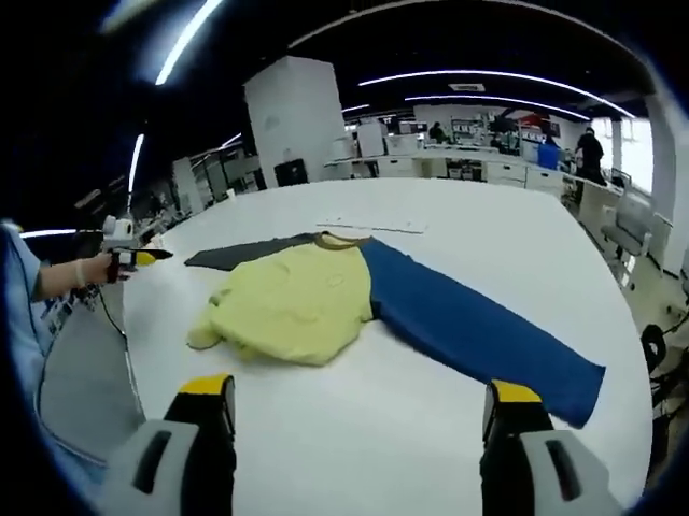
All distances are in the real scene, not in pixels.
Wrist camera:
The distance separating pixel (419, 297) and pixel (393, 140) is roughly two hundred thirty centimetres.
The segment joining pixel (479, 347) and pixel (505, 275) has a length of sixteen centimetres.
Straight-line distance, pixel (477, 363) to pixel (301, 256): thirty-six centimetres.
Between pixel (427, 221) and pixel (479, 347), the one more in the foreground is pixel (479, 347).
